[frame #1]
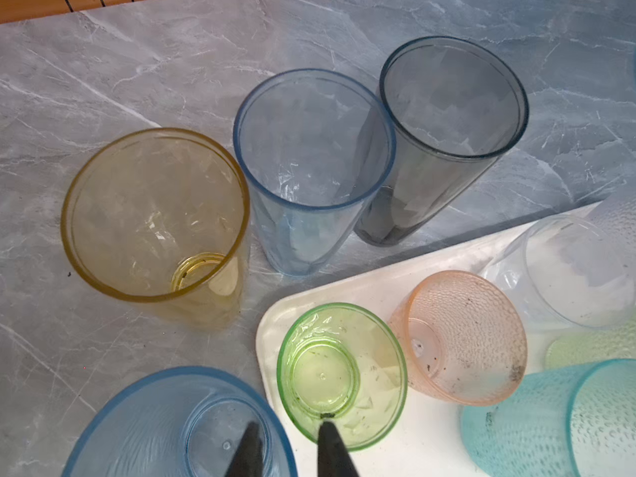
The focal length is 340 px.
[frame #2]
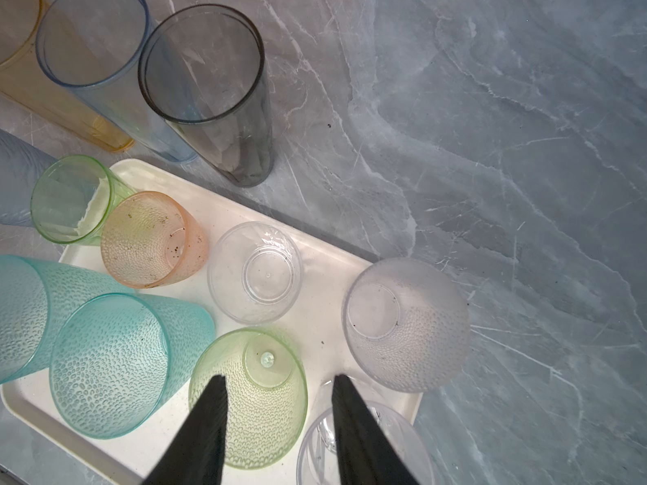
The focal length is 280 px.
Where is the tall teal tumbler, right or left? left
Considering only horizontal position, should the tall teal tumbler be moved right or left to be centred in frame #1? left
